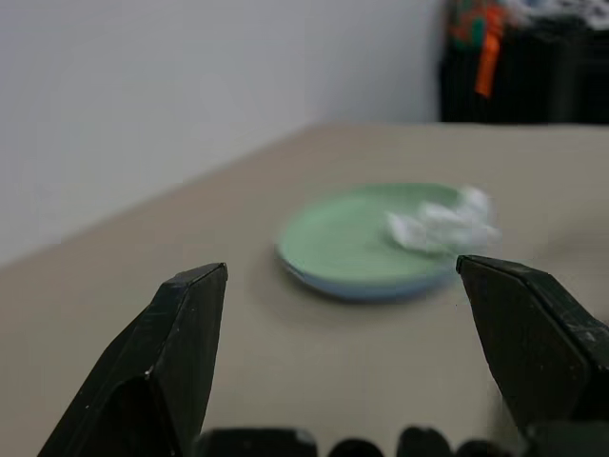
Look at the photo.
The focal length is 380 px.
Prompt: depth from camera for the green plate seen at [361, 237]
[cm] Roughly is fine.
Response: 37 centimetres

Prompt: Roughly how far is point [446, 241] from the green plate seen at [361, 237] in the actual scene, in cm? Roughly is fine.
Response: 8 centimetres

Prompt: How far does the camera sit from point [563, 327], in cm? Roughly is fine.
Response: 6 centimetres

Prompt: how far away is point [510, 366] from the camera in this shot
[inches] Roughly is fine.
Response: 3 inches

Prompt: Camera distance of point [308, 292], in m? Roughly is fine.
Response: 0.31 metres

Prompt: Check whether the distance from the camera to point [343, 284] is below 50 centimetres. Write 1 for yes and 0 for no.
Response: 1

